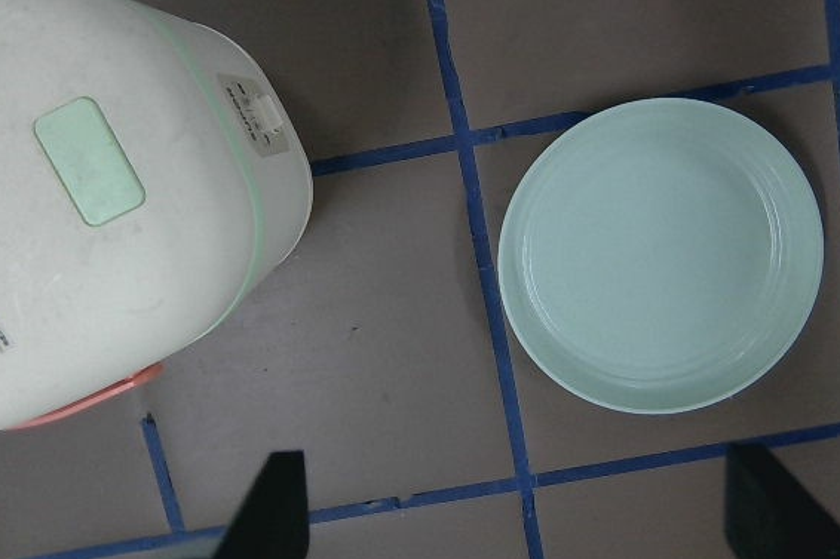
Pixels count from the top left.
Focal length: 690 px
The physical width of the green plate comes out to 20 cm.
The distance between the lens and the green plate is 44 cm.
